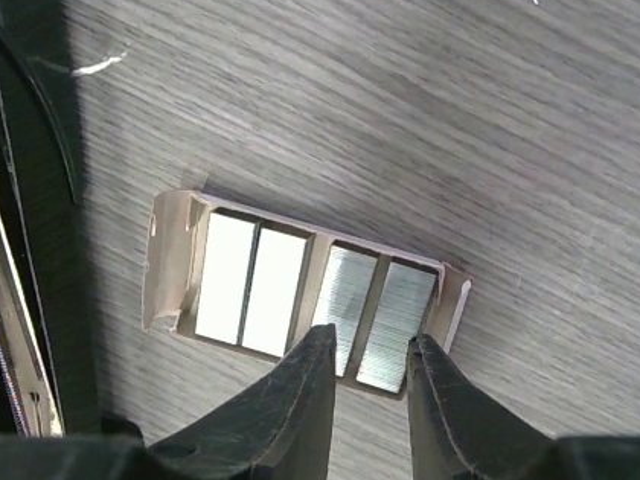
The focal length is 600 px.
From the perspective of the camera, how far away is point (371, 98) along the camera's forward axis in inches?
5.74

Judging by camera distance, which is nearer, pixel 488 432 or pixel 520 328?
pixel 488 432

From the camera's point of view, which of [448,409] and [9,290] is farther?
[9,290]

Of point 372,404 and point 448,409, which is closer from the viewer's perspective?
point 448,409

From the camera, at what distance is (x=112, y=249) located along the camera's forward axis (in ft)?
0.57

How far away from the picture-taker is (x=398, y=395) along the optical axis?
0.539 feet

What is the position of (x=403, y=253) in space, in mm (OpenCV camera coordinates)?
(22, 4, 154)

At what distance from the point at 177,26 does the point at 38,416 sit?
11.0cm

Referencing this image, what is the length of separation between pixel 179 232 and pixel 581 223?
0.10 meters

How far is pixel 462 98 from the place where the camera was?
14.1 centimetres

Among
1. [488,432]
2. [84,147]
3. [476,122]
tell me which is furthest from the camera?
[84,147]

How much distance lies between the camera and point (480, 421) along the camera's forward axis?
85 mm

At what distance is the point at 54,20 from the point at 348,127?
0.08 metres

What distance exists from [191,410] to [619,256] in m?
0.13

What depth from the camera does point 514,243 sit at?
0.15m

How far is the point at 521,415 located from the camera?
6.34 inches

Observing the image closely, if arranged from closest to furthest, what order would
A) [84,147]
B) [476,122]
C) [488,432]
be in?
[488,432] → [476,122] → [84,147]

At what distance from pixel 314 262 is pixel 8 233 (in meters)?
0.07

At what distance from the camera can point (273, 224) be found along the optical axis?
158 millimetres

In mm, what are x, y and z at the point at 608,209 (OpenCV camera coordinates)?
(70, -8, 140)

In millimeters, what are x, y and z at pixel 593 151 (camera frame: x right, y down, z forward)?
(65, -21, 137)

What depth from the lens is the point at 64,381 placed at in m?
0.17
